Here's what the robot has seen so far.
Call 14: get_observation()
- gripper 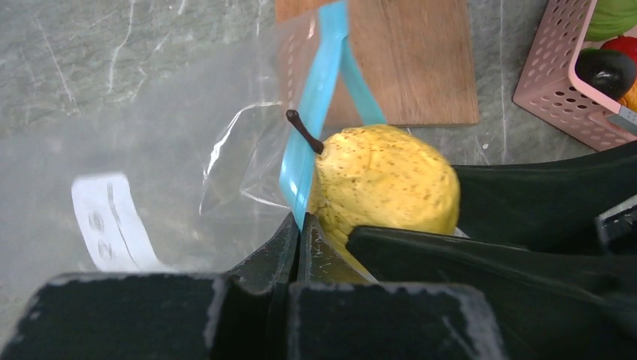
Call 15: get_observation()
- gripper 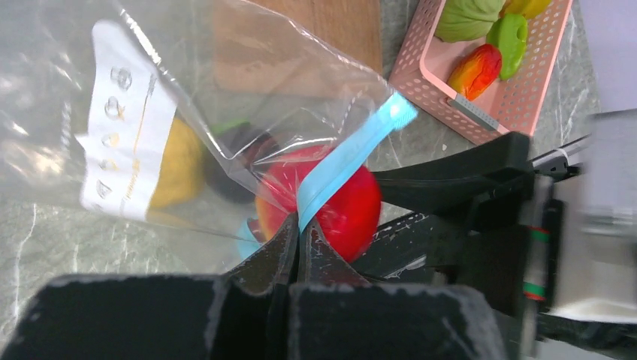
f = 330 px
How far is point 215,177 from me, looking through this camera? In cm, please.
31.6
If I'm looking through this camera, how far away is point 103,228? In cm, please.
32.5
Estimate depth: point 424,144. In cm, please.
48.0
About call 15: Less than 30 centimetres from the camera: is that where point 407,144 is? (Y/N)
N
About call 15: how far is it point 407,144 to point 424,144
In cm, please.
3.0
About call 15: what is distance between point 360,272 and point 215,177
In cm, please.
23.2
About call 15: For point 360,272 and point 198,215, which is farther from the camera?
point 360,272
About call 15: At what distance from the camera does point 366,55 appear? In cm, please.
43.0
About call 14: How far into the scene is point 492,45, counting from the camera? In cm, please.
38.7
